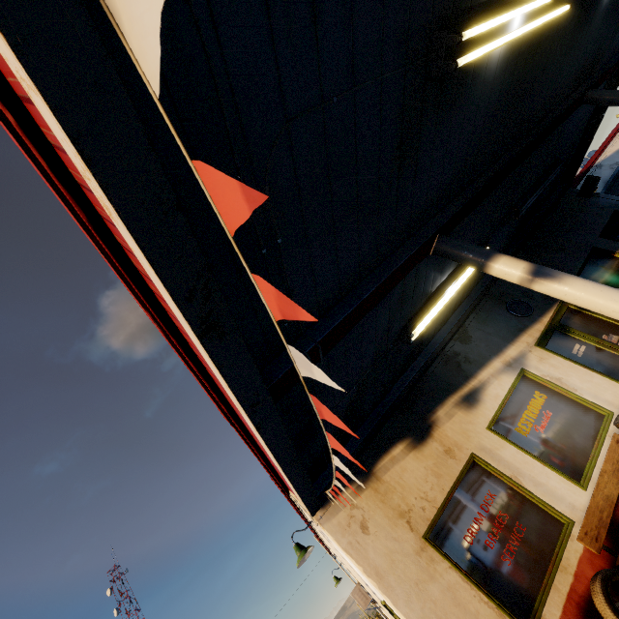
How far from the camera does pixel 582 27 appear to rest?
5.23 metres

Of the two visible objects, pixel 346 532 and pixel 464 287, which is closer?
pixel 346 532

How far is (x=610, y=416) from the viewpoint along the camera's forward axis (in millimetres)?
5719

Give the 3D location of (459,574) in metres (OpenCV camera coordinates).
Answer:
(2.22, 3.90, 4.57)

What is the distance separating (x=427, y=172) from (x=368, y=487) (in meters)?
5.12

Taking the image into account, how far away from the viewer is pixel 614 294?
304cm

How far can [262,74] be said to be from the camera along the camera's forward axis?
1.67 m

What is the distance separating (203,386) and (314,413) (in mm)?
1787

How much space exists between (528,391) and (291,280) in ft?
20.5

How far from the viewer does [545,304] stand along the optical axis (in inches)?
304

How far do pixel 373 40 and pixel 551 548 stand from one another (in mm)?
6803

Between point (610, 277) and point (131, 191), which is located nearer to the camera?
point (131, 191)

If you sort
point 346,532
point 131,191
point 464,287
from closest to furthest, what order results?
point 131,191 < point 346,532 < point 464,287

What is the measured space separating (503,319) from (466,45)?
6417 millimetres

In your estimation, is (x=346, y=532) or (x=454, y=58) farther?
(x=346, y=532)

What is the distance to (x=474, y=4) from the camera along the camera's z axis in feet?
9.05

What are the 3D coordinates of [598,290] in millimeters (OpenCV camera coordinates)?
(2899, -189, 3107)

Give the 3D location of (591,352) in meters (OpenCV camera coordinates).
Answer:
(6.16, 0.94, 6.77)

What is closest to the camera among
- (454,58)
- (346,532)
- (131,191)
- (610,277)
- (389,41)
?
(131,191)

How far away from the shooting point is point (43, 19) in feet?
2.82

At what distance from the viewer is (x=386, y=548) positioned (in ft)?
16.0

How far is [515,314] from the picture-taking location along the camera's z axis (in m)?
7.57

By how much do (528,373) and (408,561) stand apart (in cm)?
437
